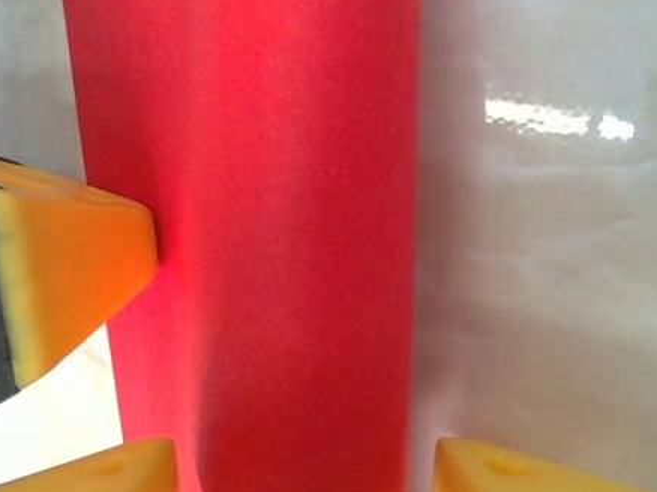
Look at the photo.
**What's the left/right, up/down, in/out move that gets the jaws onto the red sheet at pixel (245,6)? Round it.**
1 centimetre left, then 7 centimetres up, then 2 centimetres forward

